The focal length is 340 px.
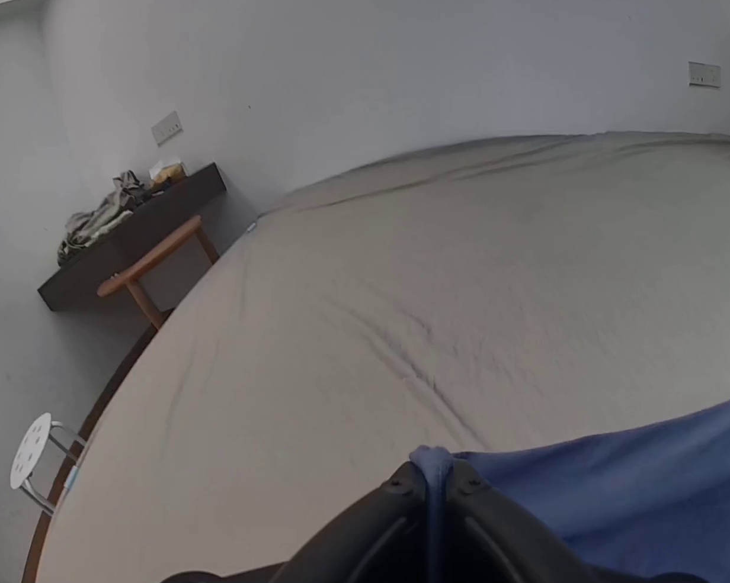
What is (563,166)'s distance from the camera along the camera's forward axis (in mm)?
727

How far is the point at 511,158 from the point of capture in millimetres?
861

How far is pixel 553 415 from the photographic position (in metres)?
0.254

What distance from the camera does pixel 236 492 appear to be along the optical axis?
1.007 ft

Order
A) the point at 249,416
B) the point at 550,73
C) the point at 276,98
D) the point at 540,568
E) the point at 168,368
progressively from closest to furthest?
the point at 540,568, the point at 249,416, the point at 168,368, the point at 550,73, the point at 276,98

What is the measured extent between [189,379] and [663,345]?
66.5cm

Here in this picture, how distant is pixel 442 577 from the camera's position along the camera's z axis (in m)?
0.075

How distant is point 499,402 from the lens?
11.37 inches

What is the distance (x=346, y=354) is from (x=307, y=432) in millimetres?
116

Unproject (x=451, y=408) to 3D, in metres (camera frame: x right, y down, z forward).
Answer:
(0.082, 0.113, 0.304)

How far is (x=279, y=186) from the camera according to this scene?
4.435 feet

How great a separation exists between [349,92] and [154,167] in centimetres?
84.4

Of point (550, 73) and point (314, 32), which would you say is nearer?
point (550, 73)

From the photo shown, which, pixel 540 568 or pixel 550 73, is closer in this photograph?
pixel 540 568

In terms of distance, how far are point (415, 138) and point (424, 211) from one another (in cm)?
56.3

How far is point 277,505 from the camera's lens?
0.281 m

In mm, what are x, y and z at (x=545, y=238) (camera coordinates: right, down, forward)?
(288, -92, 487)

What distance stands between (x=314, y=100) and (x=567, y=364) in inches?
47.43

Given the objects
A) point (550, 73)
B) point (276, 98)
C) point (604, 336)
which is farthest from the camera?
point (276, 98)

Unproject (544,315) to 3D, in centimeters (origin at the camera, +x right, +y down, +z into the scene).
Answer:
(21.0, 2.6, 35.6)

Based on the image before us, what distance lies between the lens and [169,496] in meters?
0.327

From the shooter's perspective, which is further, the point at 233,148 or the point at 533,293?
the point at 233,148

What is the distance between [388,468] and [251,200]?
4.490ft
